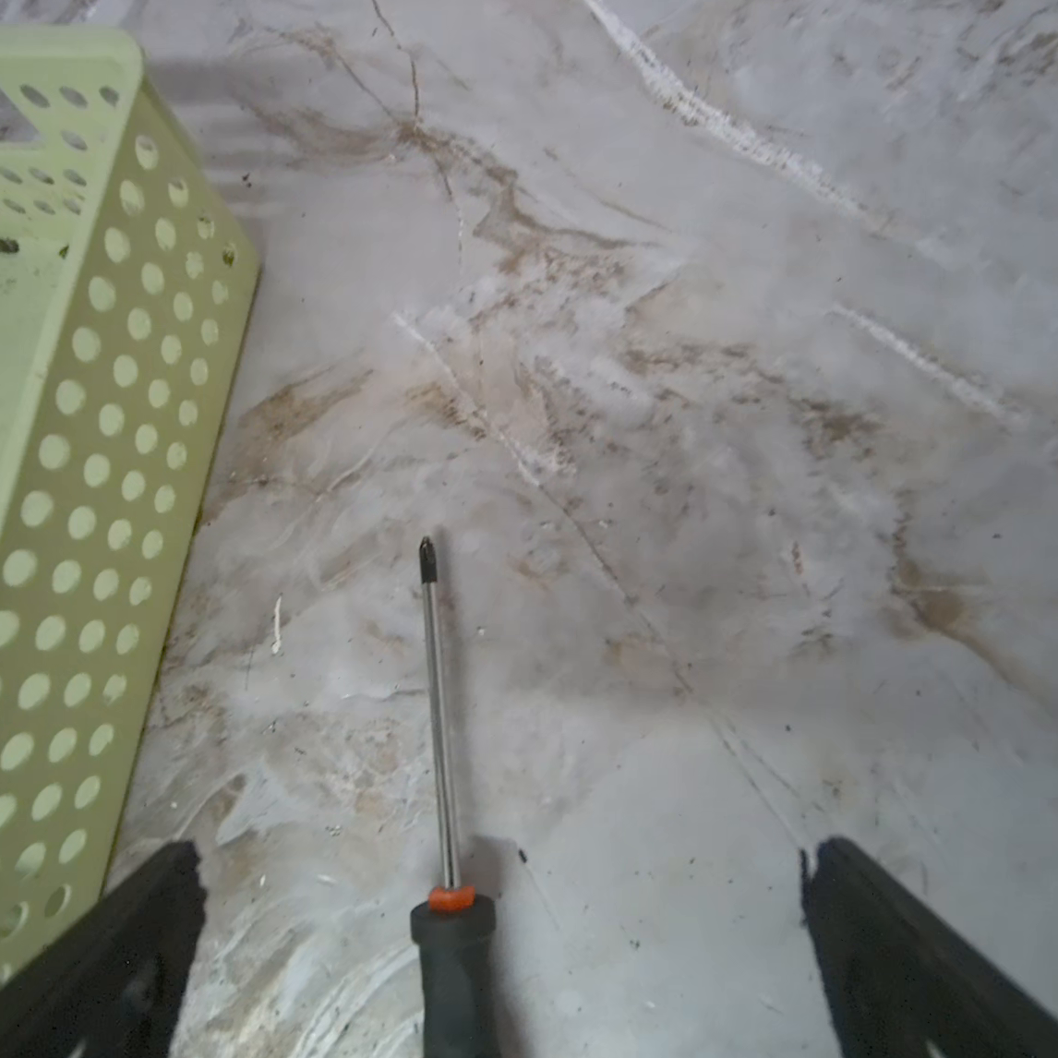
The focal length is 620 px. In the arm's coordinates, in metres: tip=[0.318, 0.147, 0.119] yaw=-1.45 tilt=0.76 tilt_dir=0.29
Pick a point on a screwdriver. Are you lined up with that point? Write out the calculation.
Screwdriver: pixel (448, 969)
Spot straight below the gripper: (566, 795)
Offset right in the picture ≈ -0.032 m
Offset up in the picture ≈ -0.040 m
Picture right, in the arm's axes = (cos(yaw), sin(yaw)) = (cos(-1.45), sin(-1.45)) = (0.121, -0.993)
Picture up, in the arm's axes = (-sin(yaw), cos(yaw)) = (0.993, 0.121)
Move = offset right * picture right + offset up * picture up = -0.032 * (0.121, -0.993) + (-0.040) * (0.993, 0.121) = (-0.044, 0.027) m
Goal = tip + move = (0.318, 0.147) + (-0.044, 0.027) = (0.274, 0.174) m
Length of the move = sqrt((-0.044)^2 + 0.027^2) = 0.052 m
Lined up (within 0.02 m)? 0.052 >= 0.02, so no
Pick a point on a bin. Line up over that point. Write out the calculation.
Bin: pixel (65, 545)
Spot straight below the gripper: (566, 795)
Offset right in the picture ≈ -0.133 m
Offset up in the picture ≈ 0.065 m
Picture right, in the arm's axes = (cos(yaw), sin(yaw)) = (cos(-1.45), sin(-1.45)) = (0.121, -0.993)
Picture up, in the arm's axes = (-sin(yaw), cos(yaw)) = (0.993, 0.121)
Move = offset right * picture right + offset up * picture up = -0.133 * (0.121, -0.993) + 0.065 * (0.993, 0.121) = (0.048, 0.140) m
Goal = tip + move = (0.318, 0.147) + (0.048, 0.140) = (0.366, 0.287) m
Length of the move = sqrt(0.048^2 + 0.140^2) = 0.148 m
Lined up before moving (within 0.02 m)? 0.148 >= 0.02, so no
